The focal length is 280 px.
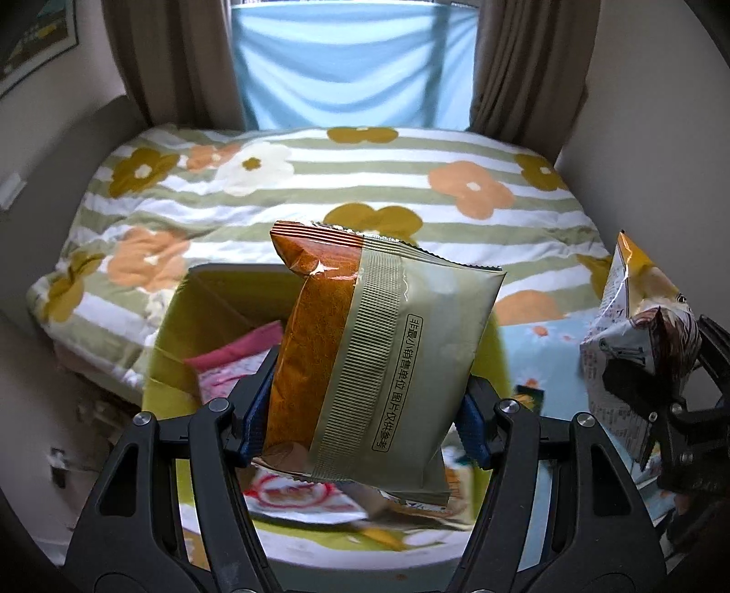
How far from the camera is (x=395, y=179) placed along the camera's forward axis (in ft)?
2.72

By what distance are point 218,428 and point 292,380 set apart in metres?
0.03

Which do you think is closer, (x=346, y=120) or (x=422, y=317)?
(x=422, y=317)

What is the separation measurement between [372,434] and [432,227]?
702mm

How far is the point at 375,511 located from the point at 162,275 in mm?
712

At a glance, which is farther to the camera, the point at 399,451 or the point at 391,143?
the point at 391,143

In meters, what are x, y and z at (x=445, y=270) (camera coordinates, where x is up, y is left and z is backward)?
(0.003, -0.030, -0.101)

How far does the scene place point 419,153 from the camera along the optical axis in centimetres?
90.6

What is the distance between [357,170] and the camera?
84.9cm

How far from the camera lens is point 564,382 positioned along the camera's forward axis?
311 millimetres

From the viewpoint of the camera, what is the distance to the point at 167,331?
8.64 inches

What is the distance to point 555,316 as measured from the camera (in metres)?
0.52

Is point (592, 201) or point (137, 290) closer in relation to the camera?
point (137, 290)

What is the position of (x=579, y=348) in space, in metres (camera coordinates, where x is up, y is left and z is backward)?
(-0.110, -0.341, -0.341)

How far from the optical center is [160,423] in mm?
61

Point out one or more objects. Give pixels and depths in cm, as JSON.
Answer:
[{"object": "striped flower quilt", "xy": [320, 183], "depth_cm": 81.6}, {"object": "open yellow-green box", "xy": [169, 365], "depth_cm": 21.5}]

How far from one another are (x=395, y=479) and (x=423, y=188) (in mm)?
831

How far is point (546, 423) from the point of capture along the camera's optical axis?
65mm
